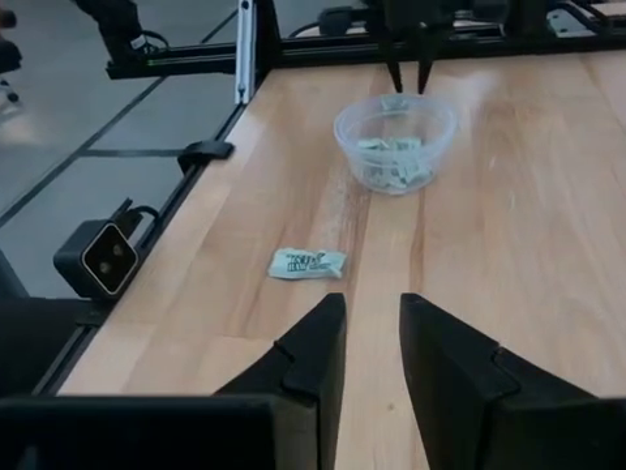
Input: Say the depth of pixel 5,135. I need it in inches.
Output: 112.6 in
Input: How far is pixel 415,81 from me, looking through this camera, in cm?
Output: 52.8 cm
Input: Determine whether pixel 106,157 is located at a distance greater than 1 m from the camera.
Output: yes
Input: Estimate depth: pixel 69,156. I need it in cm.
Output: 247.7 cm
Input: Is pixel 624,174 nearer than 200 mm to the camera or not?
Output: no
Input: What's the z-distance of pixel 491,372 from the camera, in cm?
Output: 6.3 cm
